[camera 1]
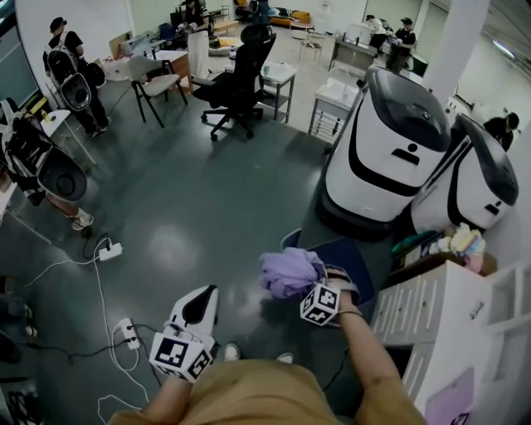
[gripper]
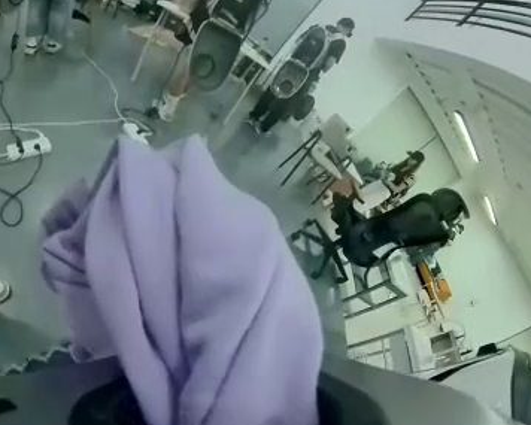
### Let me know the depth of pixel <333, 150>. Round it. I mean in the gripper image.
Around 2.5 m.

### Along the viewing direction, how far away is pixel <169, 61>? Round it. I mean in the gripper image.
The camera is 2.5 m from pixel <169, 61>.

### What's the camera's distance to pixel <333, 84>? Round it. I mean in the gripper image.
Estimated at 4.6 m.

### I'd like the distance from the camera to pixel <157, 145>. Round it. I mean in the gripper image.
The camera is 1.5 m from pixel <157, 145>.

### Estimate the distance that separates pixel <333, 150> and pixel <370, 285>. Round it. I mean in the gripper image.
About 1.5 m, straight-line.

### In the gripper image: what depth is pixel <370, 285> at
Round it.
About 2.2 m.

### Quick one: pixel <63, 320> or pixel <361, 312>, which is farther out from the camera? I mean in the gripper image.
Pixel <361, 312>, I'd say.

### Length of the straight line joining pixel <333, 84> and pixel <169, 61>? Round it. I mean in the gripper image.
Just about 3.5 m.

